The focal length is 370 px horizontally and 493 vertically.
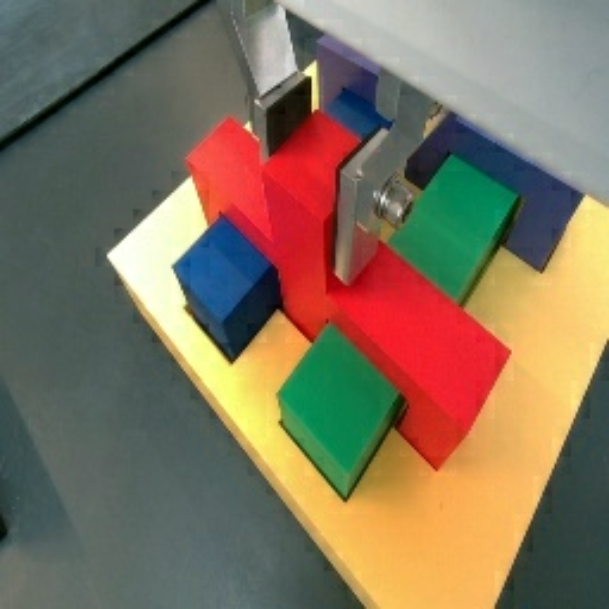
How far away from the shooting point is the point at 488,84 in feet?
0.207

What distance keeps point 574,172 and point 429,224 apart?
0.394 feet

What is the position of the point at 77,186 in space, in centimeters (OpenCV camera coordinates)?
(-19.5, -7.8, 32.6)

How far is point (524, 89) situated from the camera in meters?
0.060

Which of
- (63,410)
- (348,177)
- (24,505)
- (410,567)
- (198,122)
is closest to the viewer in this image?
(348,177)

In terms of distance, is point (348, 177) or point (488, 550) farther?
point (488, 550)

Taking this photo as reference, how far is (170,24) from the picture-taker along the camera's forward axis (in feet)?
1.399

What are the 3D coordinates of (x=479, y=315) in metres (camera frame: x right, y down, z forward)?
(0.092, 0.004, 0.188)

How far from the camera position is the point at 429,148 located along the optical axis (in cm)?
20.6

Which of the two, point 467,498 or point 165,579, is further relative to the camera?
point 165,579

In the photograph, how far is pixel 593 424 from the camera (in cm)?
21.4

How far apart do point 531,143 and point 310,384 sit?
102 millimetres

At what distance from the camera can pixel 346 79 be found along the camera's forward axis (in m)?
0.226

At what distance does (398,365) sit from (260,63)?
0.095m

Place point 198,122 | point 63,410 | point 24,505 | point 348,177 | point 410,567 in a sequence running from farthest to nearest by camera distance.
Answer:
point 198,122
point 63,410
point 24,505
point 410,567
point 348,177

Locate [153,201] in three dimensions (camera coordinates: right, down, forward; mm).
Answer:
(-122, -65, 312)

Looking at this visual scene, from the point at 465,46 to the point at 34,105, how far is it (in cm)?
43.0

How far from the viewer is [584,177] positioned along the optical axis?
2.35 inches

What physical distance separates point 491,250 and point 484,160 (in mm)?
34

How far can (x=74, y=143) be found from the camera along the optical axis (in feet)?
1.150

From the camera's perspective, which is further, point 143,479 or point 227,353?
point 143,479

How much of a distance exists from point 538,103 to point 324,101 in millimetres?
210

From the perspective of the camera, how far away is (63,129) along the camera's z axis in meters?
0.361
